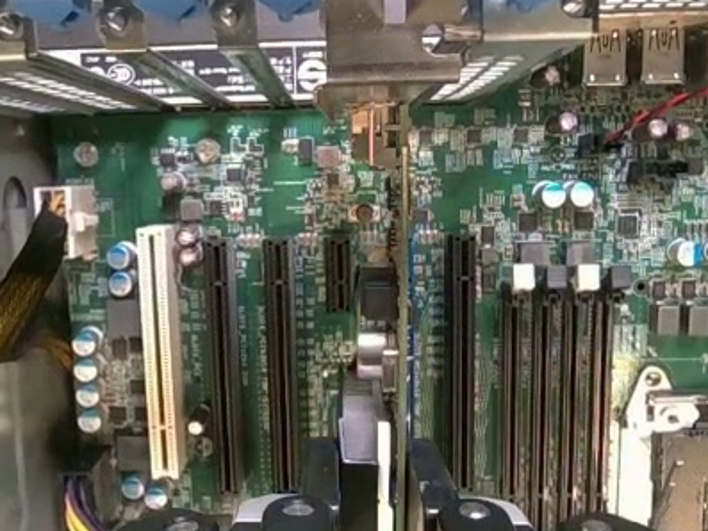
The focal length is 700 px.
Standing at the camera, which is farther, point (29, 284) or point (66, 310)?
point (66, 310)

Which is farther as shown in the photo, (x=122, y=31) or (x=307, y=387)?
(x=307, y=387)

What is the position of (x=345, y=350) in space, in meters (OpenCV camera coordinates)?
(-0.003, 0.029, 0.244)

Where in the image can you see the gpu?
(377, 373)

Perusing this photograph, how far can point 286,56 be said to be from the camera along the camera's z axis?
0.143 metres

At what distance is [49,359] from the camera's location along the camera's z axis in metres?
0.237

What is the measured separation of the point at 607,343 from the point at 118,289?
0.546 feet

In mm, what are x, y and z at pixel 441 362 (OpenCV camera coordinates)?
(30, 34, 246)

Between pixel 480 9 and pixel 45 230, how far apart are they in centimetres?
12.8

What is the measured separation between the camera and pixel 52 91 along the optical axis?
170mm

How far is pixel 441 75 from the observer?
0.429ft

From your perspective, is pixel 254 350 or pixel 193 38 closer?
pixel 193 38

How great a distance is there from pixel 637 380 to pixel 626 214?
5.8 cm

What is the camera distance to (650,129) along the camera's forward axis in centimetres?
22.7

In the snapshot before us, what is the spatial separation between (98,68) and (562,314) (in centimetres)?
16.7

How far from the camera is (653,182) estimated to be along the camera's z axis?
239 mm

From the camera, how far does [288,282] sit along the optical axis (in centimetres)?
23.8

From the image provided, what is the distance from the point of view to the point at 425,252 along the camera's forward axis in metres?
0.241
